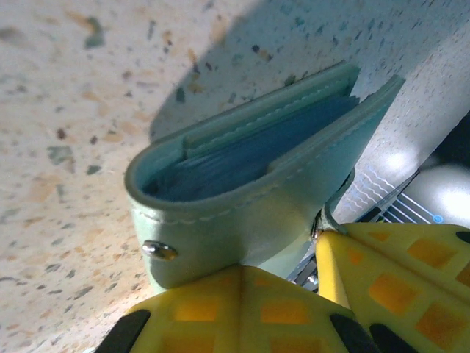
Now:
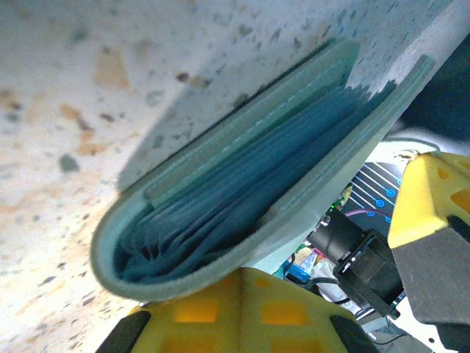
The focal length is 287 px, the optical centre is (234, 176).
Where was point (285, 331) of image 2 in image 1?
on the gripper
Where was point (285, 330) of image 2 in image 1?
on the gripper
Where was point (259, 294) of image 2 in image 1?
on the gripper
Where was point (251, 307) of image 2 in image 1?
on the gripper
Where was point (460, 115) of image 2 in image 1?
out of view
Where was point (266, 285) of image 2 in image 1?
on the gripper
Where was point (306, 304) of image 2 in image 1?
on the gripper
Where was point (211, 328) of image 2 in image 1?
on the gripper
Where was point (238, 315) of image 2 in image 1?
on the gripper
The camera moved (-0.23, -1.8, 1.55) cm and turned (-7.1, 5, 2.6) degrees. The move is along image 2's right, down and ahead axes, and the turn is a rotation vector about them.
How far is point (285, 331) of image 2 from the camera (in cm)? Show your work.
Match in image 1: it moves with the camera, so can't triangulate
Depth by eye: about 5.8 cm
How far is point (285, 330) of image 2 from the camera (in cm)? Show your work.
Match in image 1: it moves with the camera, so can't triangulate
Depth by eye: about 5.8 cm
